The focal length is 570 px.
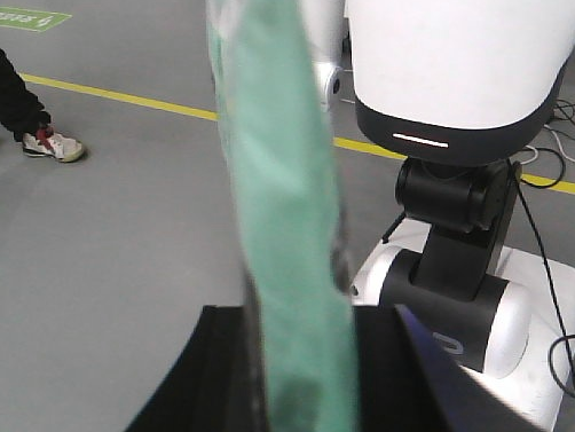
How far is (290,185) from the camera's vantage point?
7.1cm

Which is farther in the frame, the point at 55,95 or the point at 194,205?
the point at 55,95

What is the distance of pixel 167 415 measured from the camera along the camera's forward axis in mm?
85

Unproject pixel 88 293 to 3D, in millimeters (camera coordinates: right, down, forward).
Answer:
(-603, 236, 1753)

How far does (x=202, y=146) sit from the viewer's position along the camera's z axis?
7.604 ft

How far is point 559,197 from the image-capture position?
1.80 metres

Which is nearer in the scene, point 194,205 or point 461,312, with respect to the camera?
point 461,312

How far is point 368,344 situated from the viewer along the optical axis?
0.330ft

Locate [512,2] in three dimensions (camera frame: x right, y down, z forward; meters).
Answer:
(0.239, -0.227, 0.590)

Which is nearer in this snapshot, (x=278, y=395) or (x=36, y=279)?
(x=278, y=395)

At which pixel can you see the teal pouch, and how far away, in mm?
(281, 226), 72 mm

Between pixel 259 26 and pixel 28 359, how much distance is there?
5.685 ft

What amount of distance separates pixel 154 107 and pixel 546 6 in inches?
88.56

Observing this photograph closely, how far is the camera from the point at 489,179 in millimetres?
843

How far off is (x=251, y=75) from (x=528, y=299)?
1.04 meters

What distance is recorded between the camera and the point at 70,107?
2.75 metres

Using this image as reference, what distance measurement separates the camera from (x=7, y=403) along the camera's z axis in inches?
58.66

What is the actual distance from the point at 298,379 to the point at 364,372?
0.02m
